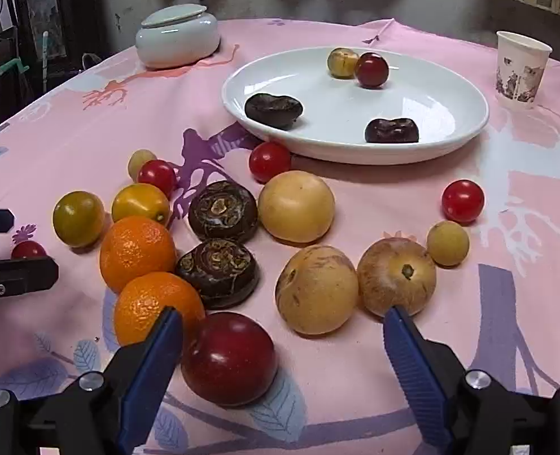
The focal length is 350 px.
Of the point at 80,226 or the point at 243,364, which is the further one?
the point at 80,226

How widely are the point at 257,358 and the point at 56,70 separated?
5.692 ft

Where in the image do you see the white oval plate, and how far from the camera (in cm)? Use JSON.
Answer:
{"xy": [346, 108], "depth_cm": 32.3}

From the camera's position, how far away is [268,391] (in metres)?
0.146

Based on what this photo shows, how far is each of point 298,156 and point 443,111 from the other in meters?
0.168

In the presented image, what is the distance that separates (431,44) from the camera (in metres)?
0.455

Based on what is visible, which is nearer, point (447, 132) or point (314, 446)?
point (314, 446)

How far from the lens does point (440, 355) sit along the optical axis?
85 millimetres

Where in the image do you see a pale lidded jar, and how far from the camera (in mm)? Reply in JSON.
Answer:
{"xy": [178, 36], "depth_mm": 442}

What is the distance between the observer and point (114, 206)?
20.6 cm

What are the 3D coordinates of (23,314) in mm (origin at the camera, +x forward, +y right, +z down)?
(179, -170, 59)

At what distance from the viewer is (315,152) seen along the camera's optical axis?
233 millimetres

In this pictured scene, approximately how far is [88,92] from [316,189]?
43.2 centimetres

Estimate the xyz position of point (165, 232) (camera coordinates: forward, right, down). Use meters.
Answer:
(0.181, -0.062, 0.003)

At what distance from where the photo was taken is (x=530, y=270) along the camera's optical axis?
0.565 ft

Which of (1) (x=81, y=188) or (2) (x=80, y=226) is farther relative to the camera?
(1) (x=81, y=188)

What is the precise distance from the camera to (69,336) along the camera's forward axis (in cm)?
17.0

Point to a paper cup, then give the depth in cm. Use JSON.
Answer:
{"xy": [521, 71], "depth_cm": 29.3}

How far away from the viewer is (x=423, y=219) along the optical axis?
216 millimetres

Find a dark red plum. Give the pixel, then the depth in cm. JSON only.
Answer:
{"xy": [230, 358], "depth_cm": 12.6}

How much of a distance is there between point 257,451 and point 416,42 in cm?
56.0
